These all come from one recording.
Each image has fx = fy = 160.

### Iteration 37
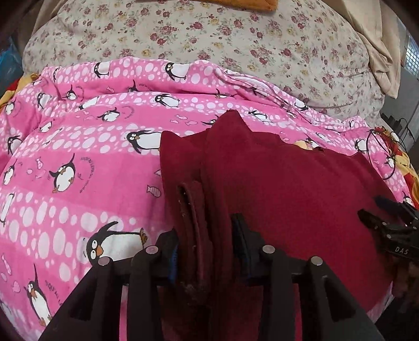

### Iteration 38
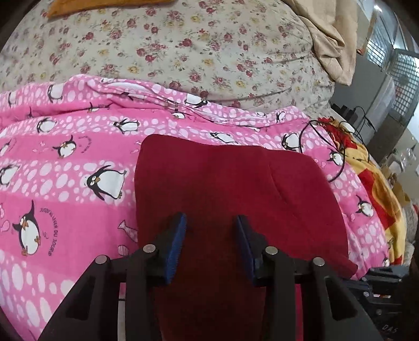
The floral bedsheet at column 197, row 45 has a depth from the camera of thirty-two centimetres.
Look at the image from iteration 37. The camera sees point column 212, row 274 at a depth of nine centimetres.
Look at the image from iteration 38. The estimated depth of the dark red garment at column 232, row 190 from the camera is fourteen centimetres.
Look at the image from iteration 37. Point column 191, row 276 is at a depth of eight centimetres.
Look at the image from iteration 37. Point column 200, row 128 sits twenty-three centimetres from the camera.
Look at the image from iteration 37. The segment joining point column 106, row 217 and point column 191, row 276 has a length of eight centimetres.
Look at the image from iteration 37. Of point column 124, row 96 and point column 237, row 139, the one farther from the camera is point column 124, row 96.
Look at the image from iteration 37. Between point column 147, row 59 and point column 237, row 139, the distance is twenty-nine centimetres.
